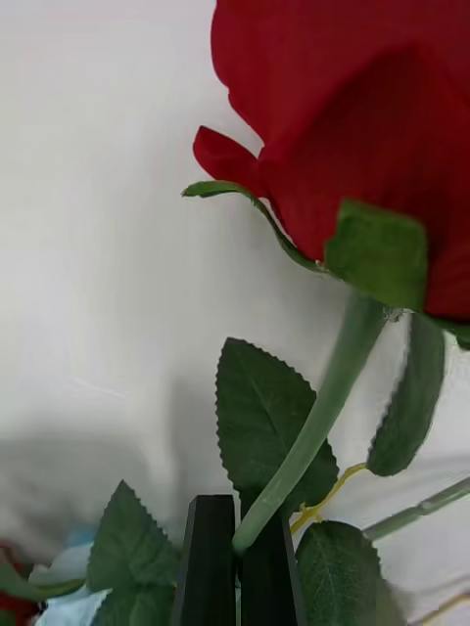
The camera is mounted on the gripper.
### In terms of depth, which comes first from the camera: the spot at (174, 127) or the spot at (64, 325)?
the spot at (174, 127)

### Where along the depth axis is the spot at (72, 367), counting from the camera?
0.151 m

### Work out how far the spot at (67, 382) is from the camera's viewpoint.
0.154 m

### Guess how far the spot at (124, 391) is from the lens.
0.156 m

